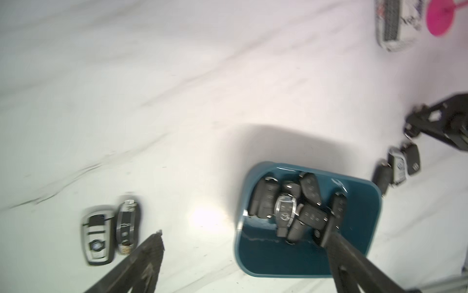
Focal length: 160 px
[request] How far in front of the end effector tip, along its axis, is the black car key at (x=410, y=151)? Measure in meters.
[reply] I'd say 0.237 meters.
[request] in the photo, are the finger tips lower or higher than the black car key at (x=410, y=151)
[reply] In the photo, the finger tips appear lower than the black car key at (x=410, y=151).
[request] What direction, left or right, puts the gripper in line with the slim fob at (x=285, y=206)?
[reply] Right for the slim fob at (x=285, y=206).
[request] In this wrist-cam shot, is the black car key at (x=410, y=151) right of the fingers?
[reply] Yes
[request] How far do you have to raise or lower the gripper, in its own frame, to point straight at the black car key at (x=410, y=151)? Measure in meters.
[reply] Move 0.073 meters down.
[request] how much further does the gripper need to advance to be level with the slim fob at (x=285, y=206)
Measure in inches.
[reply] 5.6 inches.
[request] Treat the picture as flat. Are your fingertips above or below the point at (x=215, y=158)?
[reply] In the picture, the fingertips are below the point at (x=215, y=158).
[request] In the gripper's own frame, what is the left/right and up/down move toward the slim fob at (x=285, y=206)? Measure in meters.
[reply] Shift 0.077 meters right and 0.122 meters down.
